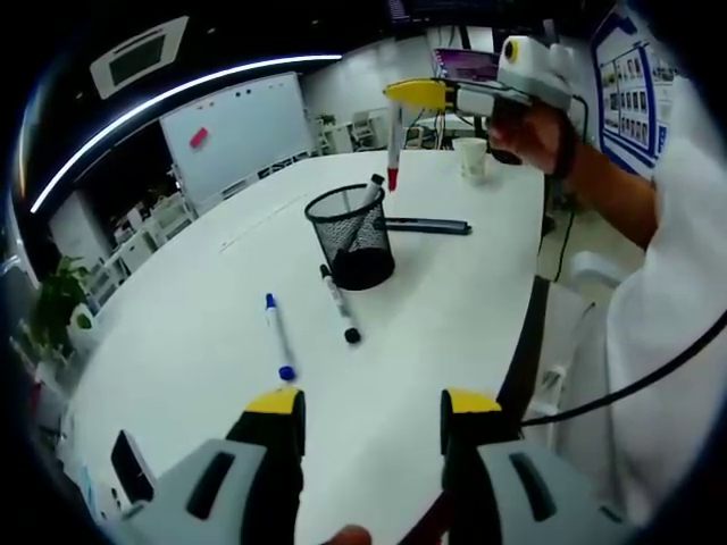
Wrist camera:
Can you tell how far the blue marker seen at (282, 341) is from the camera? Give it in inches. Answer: 9.1 in
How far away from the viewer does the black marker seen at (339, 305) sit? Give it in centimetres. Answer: 24.6 cm
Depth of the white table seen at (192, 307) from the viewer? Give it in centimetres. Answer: 33.3 cm
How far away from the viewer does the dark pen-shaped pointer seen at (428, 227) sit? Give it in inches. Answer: 13.2 in
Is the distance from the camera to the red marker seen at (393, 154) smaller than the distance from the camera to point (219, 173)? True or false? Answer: true
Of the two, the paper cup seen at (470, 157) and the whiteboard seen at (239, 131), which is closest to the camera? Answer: the paper cup
